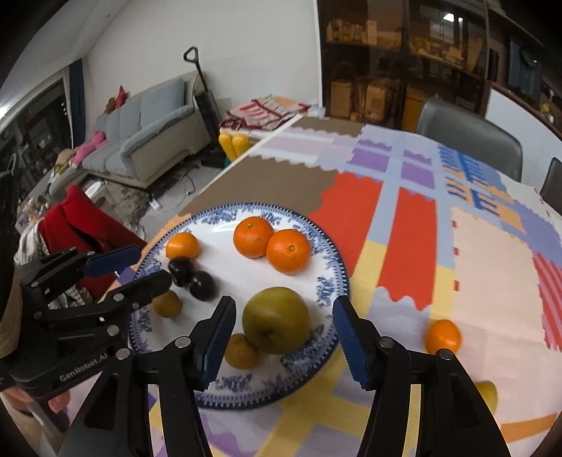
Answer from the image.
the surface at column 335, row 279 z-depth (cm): 18.3
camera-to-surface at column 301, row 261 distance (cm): 18.4
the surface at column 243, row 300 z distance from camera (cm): 18.8
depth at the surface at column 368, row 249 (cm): 21.5
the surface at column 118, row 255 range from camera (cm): 14.0
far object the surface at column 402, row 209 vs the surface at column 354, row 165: surface at column 354, row 165
